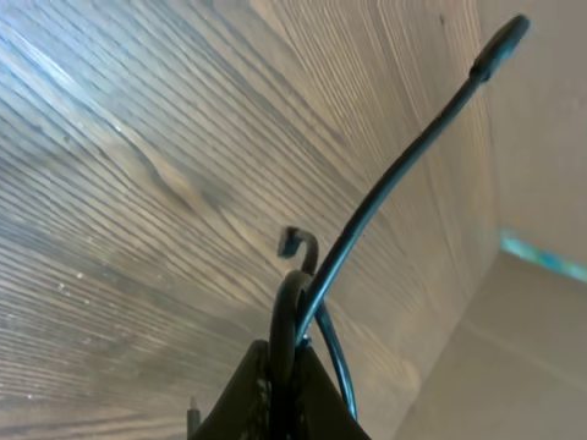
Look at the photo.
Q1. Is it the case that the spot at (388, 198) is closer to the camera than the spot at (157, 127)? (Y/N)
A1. N

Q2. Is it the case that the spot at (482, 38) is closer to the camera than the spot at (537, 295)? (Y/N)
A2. Y

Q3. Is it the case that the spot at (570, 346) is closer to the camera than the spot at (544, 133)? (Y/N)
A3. N

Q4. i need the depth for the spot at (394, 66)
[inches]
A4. approximately 15.0 inches

